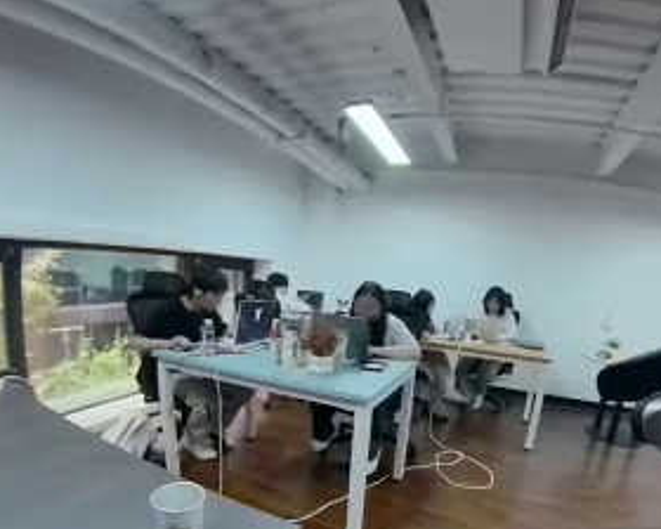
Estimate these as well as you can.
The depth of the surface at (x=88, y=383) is 248cm.
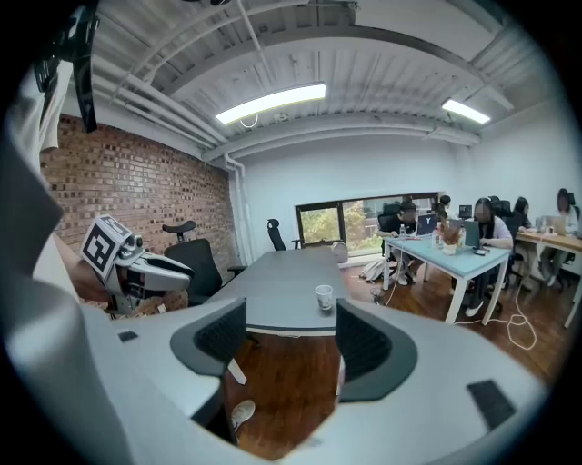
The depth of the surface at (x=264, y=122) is 215cm.
